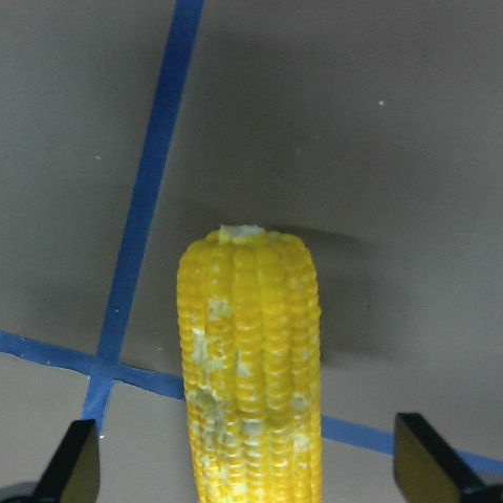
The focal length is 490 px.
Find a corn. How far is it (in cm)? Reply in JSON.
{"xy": [247, 290], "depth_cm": 15.1}
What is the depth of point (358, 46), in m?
0.180
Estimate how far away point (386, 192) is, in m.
0.189
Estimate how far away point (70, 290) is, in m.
0.204
